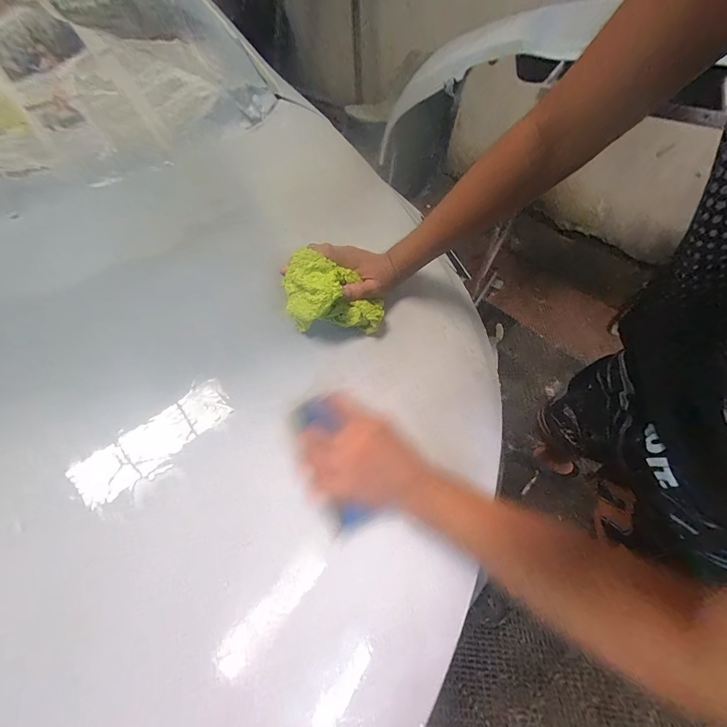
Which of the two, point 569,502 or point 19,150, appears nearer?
point 19,150

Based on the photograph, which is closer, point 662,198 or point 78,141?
point 78,141

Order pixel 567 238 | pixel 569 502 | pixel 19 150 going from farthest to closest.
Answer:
1. pixel 567 238
2. pixel 569 502
3. pixel 19 150

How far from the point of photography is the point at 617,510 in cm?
55.8

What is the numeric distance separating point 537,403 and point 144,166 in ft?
4.581

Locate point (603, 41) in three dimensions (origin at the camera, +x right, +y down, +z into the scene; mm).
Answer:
(193, -259, 272)

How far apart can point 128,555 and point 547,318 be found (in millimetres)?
1813

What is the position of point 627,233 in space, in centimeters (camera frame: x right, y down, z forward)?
(132.4, -64.9, 169.6)

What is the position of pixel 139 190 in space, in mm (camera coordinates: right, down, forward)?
(-377, -290, 569)

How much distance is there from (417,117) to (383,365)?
0.898 metres

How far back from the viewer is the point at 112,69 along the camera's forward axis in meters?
0.515

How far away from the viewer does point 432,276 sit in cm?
58.0

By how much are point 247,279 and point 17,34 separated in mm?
455

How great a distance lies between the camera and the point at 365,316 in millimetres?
462

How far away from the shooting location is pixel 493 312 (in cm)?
166.7

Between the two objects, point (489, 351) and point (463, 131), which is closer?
point (489, 351)

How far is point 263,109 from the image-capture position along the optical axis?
68.2cm

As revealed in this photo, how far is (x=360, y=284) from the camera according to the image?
1.528 ft

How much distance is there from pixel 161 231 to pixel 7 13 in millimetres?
349

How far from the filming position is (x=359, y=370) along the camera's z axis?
0.465 metres

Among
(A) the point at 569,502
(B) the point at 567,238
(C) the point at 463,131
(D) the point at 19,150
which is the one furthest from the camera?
(B) the point at 567,238

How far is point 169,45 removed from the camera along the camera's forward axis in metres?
0.602

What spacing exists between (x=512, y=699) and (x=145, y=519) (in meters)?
1.120
